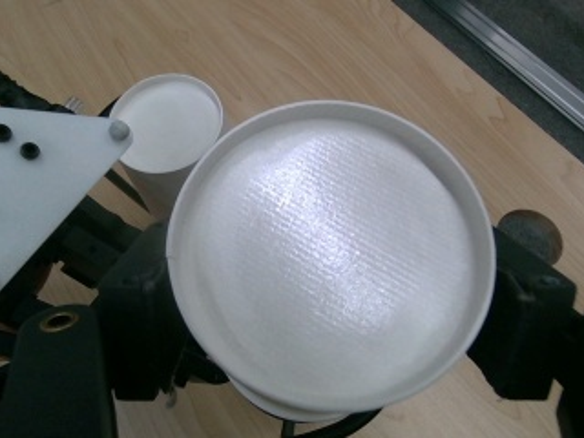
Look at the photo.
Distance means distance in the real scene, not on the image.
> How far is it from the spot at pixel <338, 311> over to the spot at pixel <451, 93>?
34.5 cm
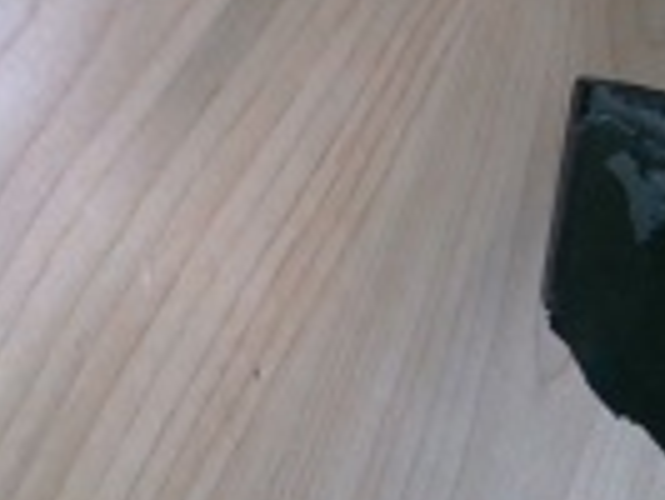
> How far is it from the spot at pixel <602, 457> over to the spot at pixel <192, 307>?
8.6 cm
